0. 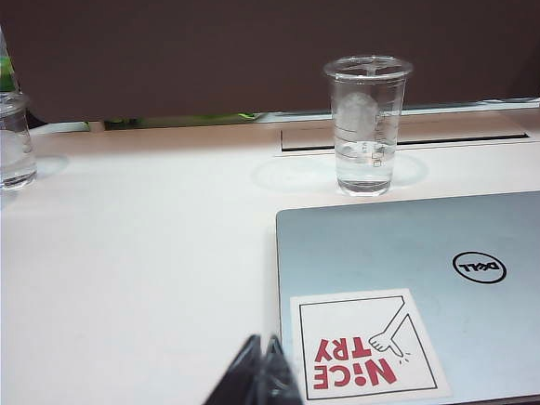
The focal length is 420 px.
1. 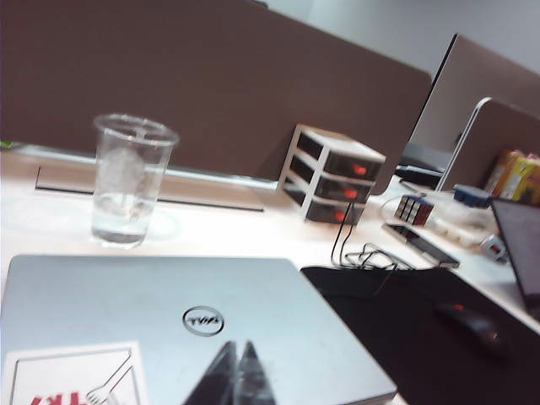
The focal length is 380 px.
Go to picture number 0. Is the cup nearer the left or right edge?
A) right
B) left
A)

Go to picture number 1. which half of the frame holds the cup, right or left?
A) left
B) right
A)

